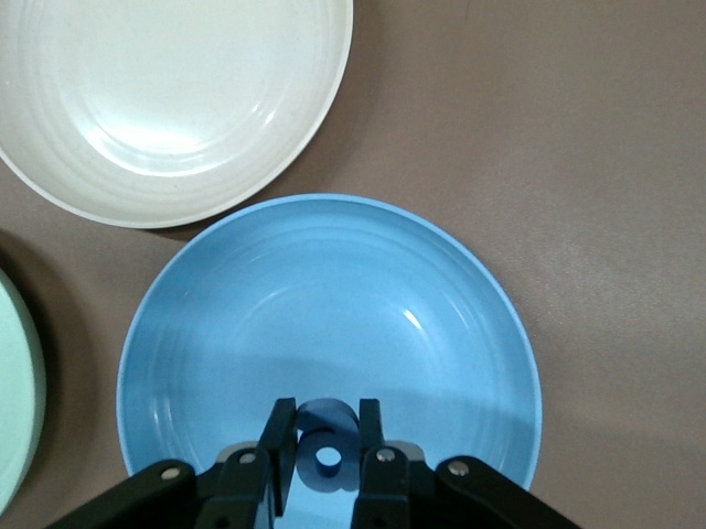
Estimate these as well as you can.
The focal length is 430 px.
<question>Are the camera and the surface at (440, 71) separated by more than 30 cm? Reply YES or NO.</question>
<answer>NO.</answer>
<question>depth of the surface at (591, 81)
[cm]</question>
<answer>As far as I can tell, the surface at (591, 81) is 21.3 cm from the camera.</answer>
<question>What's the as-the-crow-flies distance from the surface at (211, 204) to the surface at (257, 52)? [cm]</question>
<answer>The real-world distance between the surface at (211, 204) and the surface at (257, 52) is approximately 8.7 cm.</answer>
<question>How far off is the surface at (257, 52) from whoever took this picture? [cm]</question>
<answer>Relative to the camera, the surface at (257, 52) sits at a depth of 22.5 cm.</answer>
